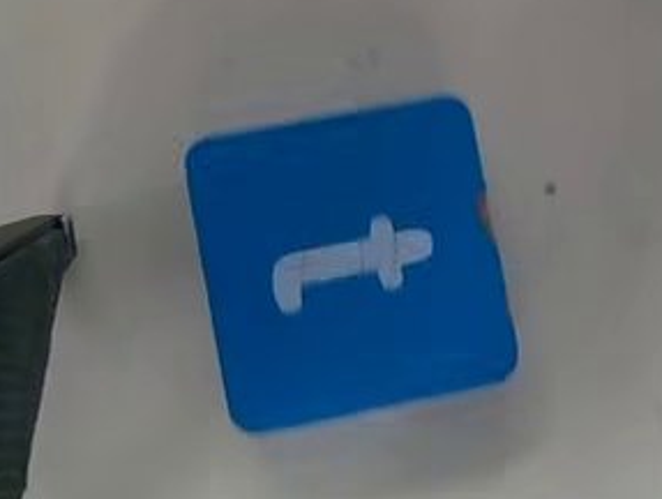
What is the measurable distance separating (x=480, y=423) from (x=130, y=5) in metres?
0.062

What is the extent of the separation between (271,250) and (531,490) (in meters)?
0.040

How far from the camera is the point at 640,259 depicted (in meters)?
0.105

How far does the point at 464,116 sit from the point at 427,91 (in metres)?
0.014

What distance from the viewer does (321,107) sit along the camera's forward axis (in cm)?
10.5

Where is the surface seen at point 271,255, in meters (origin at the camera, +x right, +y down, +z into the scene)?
(-0.006, 0.000, 0.091)

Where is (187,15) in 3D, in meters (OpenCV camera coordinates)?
(-0.017, -0.027, 0.104)

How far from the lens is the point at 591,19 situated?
10.6cm

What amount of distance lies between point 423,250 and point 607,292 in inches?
1.05

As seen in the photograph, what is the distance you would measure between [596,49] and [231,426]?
0.060m

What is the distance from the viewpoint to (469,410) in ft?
0.339

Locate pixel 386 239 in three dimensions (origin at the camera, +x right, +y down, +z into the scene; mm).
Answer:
(6, -1, 91)

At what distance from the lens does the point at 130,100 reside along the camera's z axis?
0.341 ft

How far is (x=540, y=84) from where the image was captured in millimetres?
106

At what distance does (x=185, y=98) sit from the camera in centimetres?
10.4

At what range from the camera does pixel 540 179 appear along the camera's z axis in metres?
0.106

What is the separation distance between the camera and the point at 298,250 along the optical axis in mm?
91
